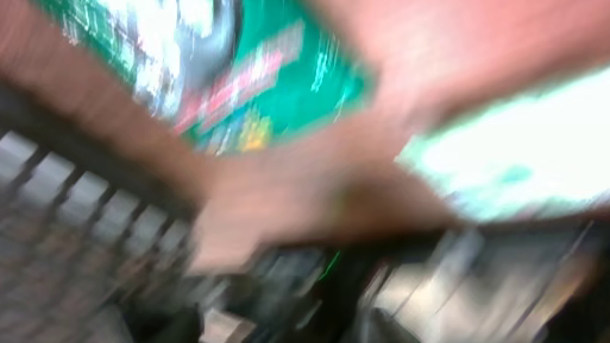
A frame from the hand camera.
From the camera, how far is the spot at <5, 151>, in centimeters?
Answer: 32.8 centimeters
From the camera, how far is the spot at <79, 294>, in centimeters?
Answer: 34.5 centimeters
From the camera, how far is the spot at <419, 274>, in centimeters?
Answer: 39.2 centimeters
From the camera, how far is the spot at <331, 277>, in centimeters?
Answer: 43.3 centimeters
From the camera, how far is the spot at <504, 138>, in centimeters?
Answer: 25.7 centimeters
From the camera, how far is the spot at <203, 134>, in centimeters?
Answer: 28.4 centimeters
